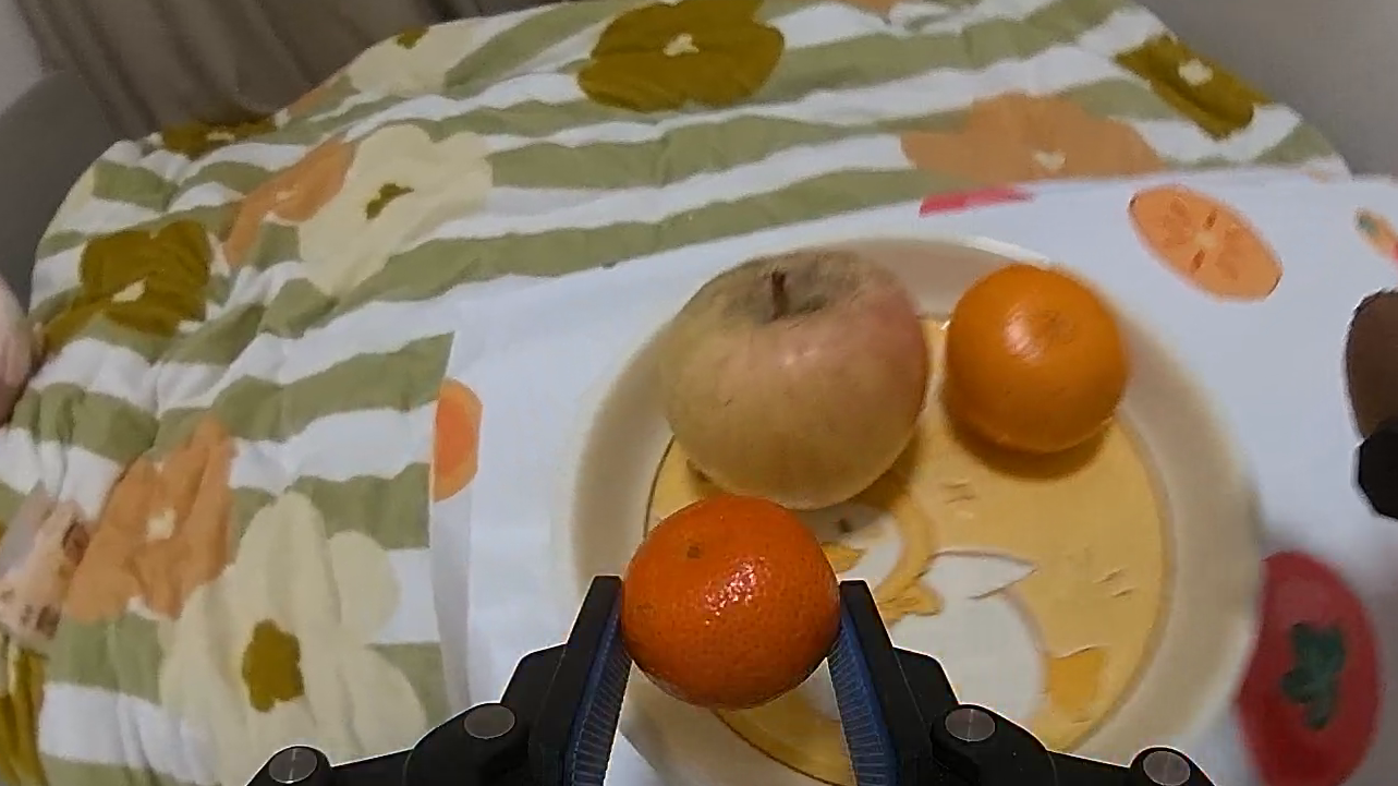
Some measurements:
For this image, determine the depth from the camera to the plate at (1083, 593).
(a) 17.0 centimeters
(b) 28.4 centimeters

a

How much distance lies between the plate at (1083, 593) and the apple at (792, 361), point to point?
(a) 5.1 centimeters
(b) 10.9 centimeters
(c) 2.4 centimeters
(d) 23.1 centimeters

b

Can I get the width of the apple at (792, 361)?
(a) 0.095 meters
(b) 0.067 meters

b

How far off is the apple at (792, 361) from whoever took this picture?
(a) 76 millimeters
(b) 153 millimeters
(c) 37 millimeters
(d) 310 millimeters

b

